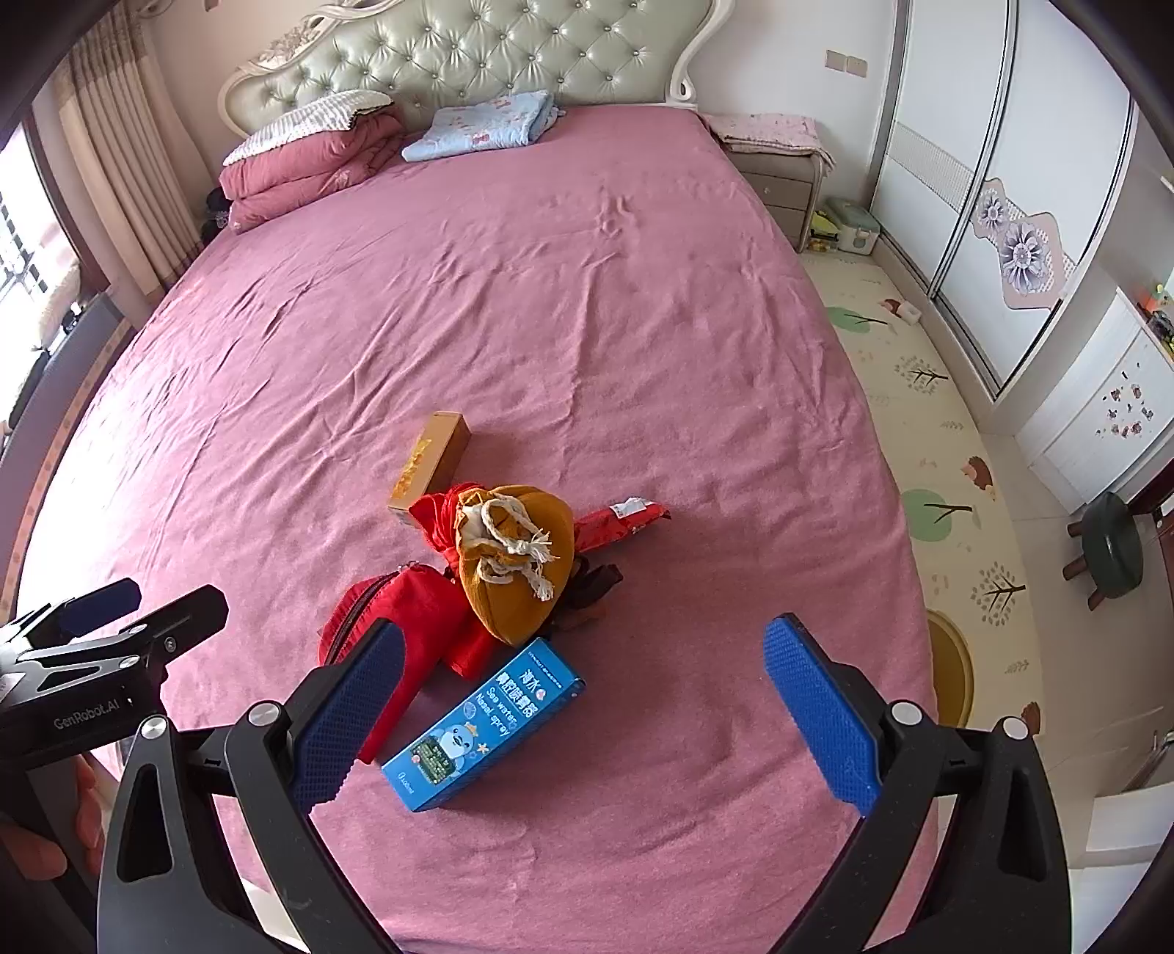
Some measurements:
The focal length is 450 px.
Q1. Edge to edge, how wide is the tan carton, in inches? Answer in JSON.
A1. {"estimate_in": 2.0}

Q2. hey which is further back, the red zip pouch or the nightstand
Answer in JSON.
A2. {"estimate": "nightstand"}

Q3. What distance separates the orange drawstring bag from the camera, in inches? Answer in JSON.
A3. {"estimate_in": 10.7}

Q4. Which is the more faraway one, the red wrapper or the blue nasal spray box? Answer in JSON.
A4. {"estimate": "red wrapper"}

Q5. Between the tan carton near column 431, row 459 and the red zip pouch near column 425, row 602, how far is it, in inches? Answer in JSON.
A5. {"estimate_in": 6.5}

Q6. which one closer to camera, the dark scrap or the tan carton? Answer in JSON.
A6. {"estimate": "dark scrap"}

